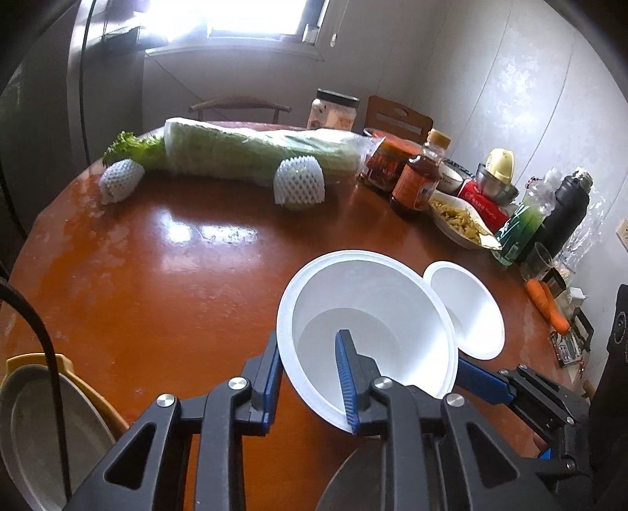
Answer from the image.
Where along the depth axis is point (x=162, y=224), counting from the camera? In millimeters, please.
About 234 millimeters.
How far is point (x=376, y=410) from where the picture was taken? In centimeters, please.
Somewhere near 6.9 centimeters.
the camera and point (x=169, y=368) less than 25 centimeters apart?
Yes
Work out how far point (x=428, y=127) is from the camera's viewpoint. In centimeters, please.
It's roughly 104.4 centimeters from the lens.
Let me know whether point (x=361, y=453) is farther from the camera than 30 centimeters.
No
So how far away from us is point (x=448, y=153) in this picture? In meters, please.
Looks like 0.997 meters.
